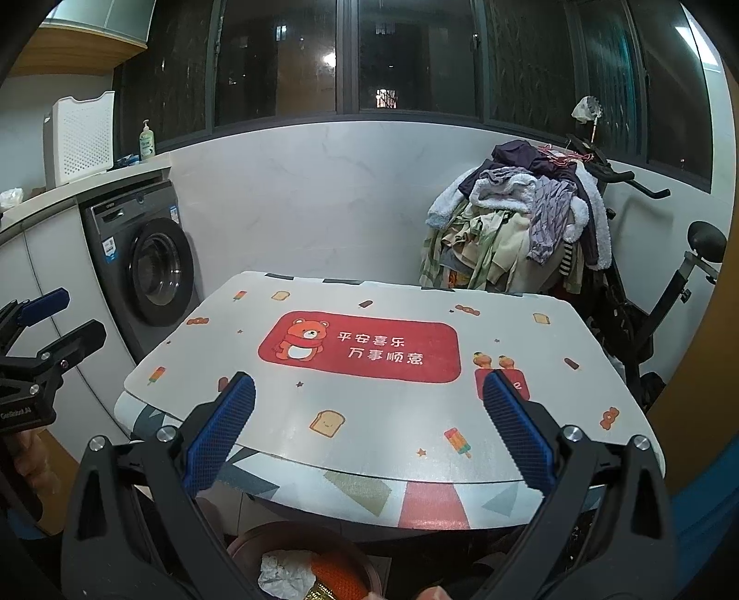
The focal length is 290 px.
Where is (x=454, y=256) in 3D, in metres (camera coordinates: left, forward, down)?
(-0.328, 1.065, -0.152)

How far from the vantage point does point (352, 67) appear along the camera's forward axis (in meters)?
1.080

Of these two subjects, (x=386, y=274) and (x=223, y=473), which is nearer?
(x=223, y=473)

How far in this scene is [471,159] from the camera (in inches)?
47.54

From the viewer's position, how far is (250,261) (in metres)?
1.378

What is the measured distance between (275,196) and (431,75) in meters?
1.051

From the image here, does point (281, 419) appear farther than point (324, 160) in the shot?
No

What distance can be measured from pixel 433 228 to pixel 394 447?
105.5 cm

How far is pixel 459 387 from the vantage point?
1.411 feet

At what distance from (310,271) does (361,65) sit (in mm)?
1130

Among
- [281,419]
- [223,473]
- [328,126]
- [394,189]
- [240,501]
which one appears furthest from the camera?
[394,189]

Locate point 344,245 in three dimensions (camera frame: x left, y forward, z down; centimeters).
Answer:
(12.5, 138.4, -24.8)

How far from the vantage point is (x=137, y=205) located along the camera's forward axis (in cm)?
83.0

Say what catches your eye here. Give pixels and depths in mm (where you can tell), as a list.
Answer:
- crumpled white paper wad [281, 573]
- white printed tablecloth [393, 415]: 391 mm
- brownish round bin [249, 544]

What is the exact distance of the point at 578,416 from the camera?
1.111 ft

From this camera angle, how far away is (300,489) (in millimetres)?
287

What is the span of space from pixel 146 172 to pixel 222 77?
2.238 feet

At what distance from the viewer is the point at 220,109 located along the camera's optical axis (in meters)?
1.137
